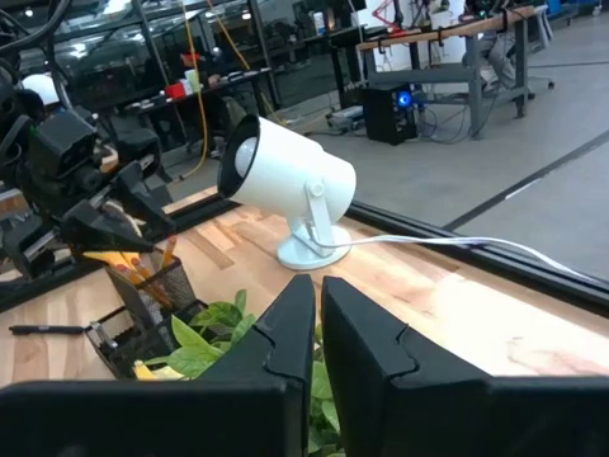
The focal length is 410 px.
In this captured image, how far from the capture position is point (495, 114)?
12.028 feet

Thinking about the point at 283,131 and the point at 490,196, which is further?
the point at 490,196

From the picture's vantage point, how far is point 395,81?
3.536 metres

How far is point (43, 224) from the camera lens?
354 mm

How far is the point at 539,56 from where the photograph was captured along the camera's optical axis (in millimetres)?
4774

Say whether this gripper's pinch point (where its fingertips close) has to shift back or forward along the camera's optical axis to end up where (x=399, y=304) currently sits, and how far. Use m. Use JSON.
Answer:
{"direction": "forward", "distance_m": 0.328}

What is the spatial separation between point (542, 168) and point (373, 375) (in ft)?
9.496

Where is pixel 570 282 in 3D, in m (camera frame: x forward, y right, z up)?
(0.391, 0.245, -0.050)

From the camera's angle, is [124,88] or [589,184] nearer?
[589,184]

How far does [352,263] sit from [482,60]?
3.306m

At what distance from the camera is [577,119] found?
10.215ft

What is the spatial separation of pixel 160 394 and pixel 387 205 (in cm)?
260.4

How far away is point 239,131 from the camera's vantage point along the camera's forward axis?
0.529 m

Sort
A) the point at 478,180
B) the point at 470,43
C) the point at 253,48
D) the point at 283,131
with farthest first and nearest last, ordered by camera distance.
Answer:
the point at 253,48
the point at 470,43
the point at 478,180
the point at 283,131

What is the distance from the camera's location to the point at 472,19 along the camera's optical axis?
3178mm

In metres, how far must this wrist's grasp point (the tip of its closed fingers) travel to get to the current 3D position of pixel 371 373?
0.041

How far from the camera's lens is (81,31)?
3886 mm

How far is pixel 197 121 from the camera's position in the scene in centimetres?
400.4

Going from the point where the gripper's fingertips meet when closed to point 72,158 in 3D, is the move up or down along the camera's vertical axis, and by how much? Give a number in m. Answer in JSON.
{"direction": "up", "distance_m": 0.081}

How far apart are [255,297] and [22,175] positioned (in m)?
0.281

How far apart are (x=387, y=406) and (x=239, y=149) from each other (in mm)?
489

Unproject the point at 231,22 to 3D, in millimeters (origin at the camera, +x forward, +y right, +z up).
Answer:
(4324, -779, 2192)

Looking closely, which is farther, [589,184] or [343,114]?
[343,114]

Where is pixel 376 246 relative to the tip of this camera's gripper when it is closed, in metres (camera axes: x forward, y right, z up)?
(0.438, 0.088, -0.007)

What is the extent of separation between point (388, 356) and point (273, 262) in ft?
1.693

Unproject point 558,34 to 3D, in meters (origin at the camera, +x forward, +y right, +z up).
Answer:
(5.318, 3.218, 2.452)

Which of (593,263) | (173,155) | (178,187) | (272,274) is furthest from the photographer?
(173,155)
